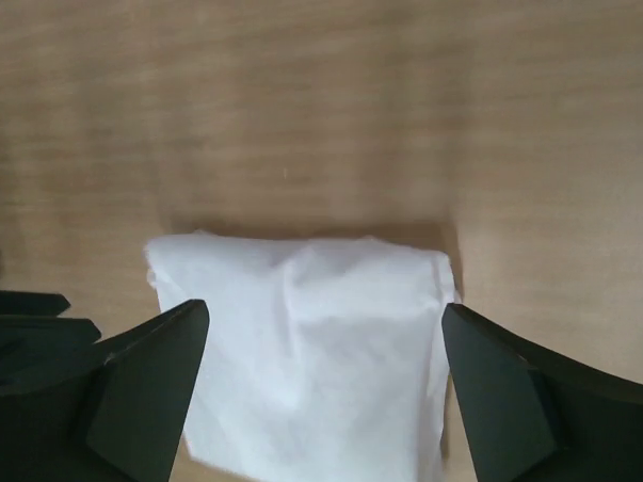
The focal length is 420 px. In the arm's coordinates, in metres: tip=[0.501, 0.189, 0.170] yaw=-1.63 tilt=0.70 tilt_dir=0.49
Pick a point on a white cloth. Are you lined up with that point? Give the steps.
White cloth: pixel (318, 404)
Where the gripper would land if lowered vertically: (415, 223)
Error right in the image ≈ -0.057 m
Error up in the image ≈ -0.141 m
Image right, in the arm's axes = (cos(yaw), sin(yaw)) = (cos(-1.63), sin(-1.63)) = (-0.059, -0.998)
Image up, in the arm's axes = (-sin(yaw), cos(yaw)) = (0.998, -0.059)
Move = error right × image right + error up × image up = -0.057 × (-0.059, -0.998) + (-0.141) × (0.998, -0.059) = (-0.137, 0.065) m
Goal = tip + move = (0.501, 0.189) + (-0.137, 0.065) = (0.364, 0.254) m
Distance to move = √((-0.137)² + 0.065²) = 0.152 m
Lined up (within 0.02 m)? 0.152 ≥ 0.02, so no
